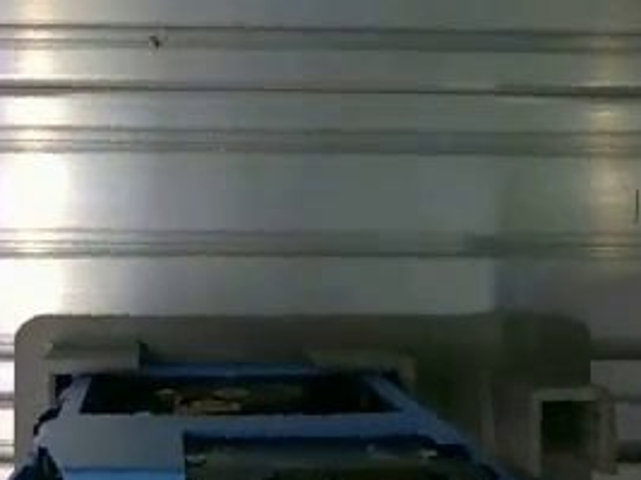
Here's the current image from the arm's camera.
The range from the camera to the holder located at x=526, y=380 is 35.6 cm.
Seen from the camera, the disk located at x=258, y=442 lies at a depth of 24.5 cm.
The point at x=584, y=154 sits 38.6 cm from the camera.
The estimated depth of the point at x=279, y=99 from the camera is 36.7 cm.
From the disk located at x=258, y=442 to the point at x=279, y=99 it is 16.1 cm.
In this image, the depth of the point at x=320, y=342 is roughly 36.9 cm.
